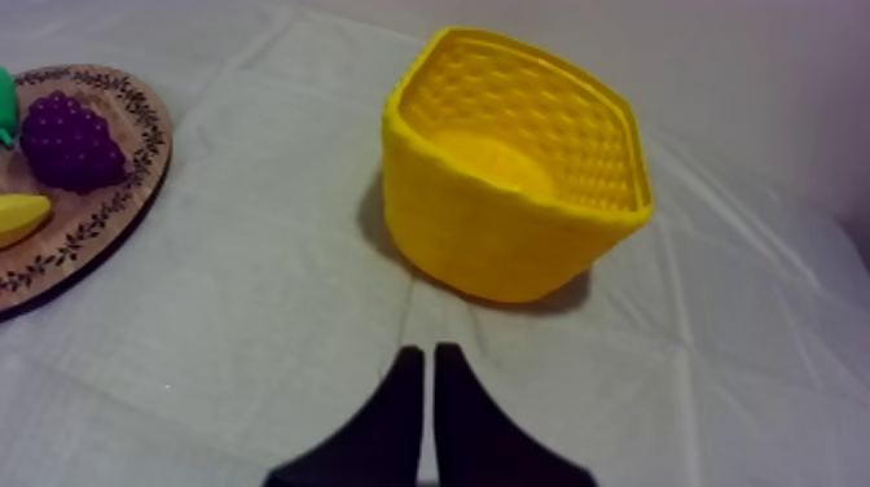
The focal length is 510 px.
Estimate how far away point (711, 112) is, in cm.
61.7
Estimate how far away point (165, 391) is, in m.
0.234
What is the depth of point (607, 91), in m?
0.414
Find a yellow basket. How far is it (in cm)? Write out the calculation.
Position in the image: (492, 240)
Endpoints: (384, 107), (624, 237)
Size in pixels = √((624 − 384)² + (237 − 107)²) = 273 px
Real size ≈ 16.1 cm
Depth = focal length × real size / size in pixels = 510 × 16.1 / 273 = 30.1 cm
